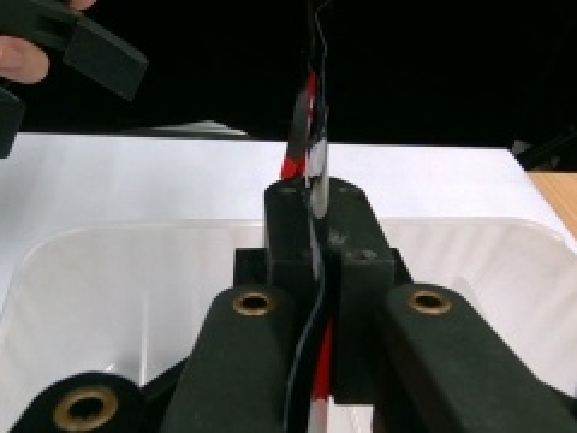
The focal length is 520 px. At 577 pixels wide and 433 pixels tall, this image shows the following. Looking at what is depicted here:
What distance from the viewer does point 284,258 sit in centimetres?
8.1

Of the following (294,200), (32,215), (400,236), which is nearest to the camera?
(294,200)

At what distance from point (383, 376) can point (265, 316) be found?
0.065 ft

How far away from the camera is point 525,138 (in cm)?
124.7

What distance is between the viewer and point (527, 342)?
0.819 feet

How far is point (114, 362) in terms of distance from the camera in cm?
25.4

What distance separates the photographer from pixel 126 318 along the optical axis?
0.781 ft

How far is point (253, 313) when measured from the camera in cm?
7.1

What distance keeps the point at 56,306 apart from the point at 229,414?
178mm

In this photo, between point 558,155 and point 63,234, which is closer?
point 63,234

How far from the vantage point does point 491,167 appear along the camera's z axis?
43.6 centimetres

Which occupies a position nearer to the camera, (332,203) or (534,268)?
(332,203)

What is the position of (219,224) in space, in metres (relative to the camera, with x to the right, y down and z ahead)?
(-0.028, 0.003, 0.216)

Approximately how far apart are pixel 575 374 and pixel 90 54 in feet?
0.874

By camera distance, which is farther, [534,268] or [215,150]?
[215,150]

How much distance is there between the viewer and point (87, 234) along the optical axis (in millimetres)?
204

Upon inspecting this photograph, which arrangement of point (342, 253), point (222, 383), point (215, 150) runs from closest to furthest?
point (222, 383), point (342, 253), point (215, 150)

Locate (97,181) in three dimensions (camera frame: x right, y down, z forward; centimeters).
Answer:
(-13.3, -2.4, 36.1)

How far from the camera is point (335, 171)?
0.402m

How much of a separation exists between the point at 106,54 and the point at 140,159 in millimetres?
138

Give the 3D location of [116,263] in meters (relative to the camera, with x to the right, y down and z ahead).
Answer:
(-0.072, 0.019, 0.217)

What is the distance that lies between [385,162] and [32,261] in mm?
292

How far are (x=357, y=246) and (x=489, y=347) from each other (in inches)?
0.99
